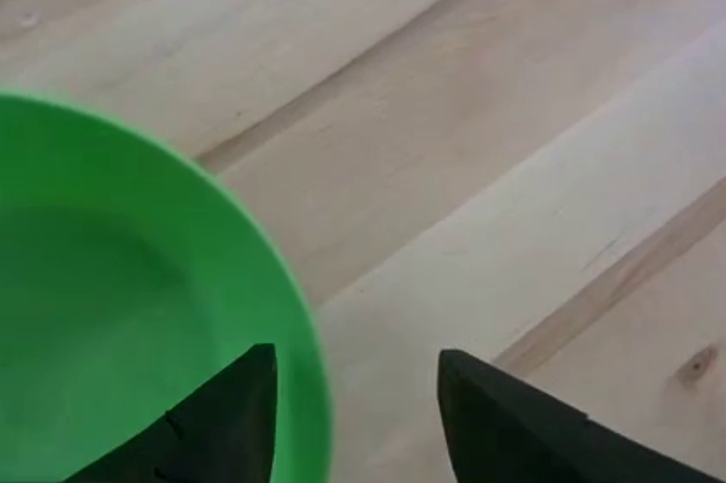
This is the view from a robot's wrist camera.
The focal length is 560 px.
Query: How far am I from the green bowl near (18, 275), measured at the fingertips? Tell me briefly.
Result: Something like 9.4 centimetres.
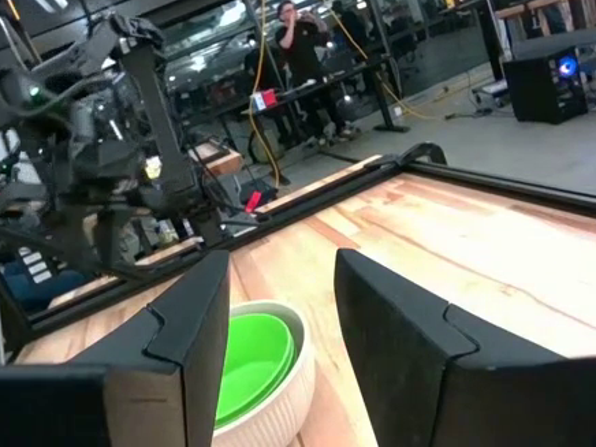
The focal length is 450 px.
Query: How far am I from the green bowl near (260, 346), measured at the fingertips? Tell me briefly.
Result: Something like 28.2 centimetres.
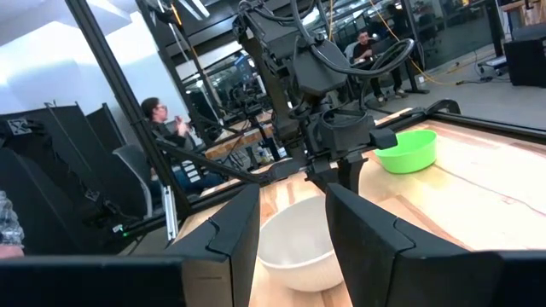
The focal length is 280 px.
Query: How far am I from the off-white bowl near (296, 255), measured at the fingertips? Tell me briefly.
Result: Something like 31.6 centimetres.
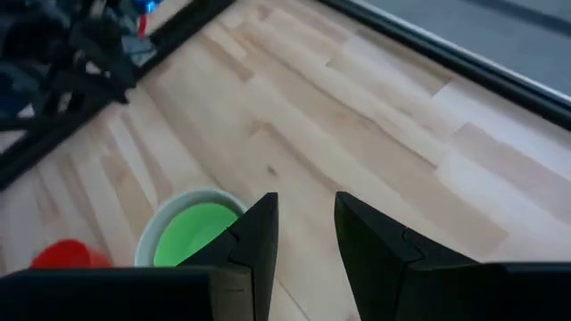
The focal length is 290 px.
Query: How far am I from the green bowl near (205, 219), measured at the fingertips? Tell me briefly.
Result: Something like 28.3 centimetres.
